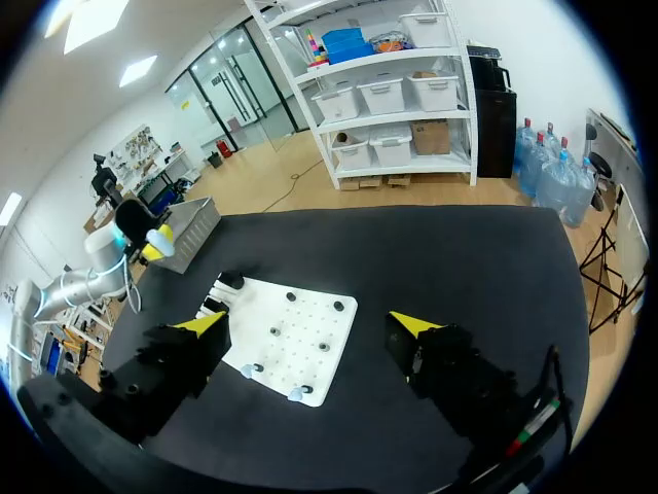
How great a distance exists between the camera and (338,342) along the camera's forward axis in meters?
0.26

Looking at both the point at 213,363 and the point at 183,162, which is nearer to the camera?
the point at 213,363

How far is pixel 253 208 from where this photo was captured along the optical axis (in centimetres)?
216.2

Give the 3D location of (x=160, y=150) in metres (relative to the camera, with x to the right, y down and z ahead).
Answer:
(-3.280, -1.895, 3.449)

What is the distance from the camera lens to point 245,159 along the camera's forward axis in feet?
11.32

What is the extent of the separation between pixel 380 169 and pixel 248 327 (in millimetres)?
1506

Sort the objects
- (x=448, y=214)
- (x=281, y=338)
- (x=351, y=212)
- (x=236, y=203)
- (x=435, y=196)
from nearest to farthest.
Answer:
(x=281, y=338)
(x=448, y=214)
(x=351, y=212)
(x=435, y=196)
(x=236, y=203)

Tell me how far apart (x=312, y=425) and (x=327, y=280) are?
0.714ft

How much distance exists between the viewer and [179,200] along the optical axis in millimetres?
3340

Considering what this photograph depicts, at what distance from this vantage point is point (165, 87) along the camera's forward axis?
3136mm

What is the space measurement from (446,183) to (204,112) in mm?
4627

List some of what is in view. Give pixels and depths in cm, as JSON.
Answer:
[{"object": "board", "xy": [292, 344], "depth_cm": 27.6}]

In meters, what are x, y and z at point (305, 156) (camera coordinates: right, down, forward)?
(-0.125, -1.026, 2.545)

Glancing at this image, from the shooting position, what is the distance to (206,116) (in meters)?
3.66

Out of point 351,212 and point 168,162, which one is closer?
point 351,212

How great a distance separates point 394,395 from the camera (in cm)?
18.9

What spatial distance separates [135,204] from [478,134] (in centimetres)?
178.0

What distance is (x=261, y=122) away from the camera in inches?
127.70
